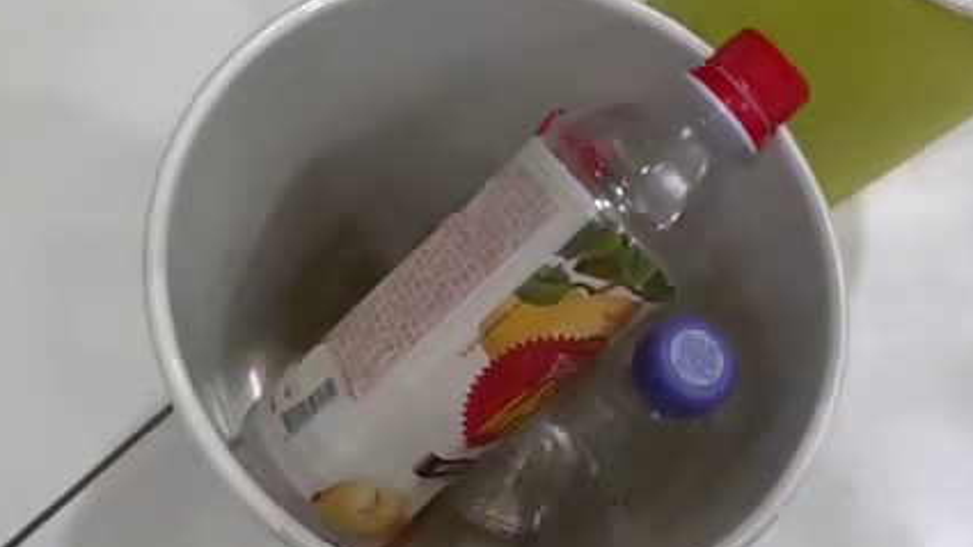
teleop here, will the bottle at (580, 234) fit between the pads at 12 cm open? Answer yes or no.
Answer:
yes
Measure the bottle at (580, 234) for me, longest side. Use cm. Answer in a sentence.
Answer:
The actual length of the bottle at (580, 234) is close to 20.4 cm.
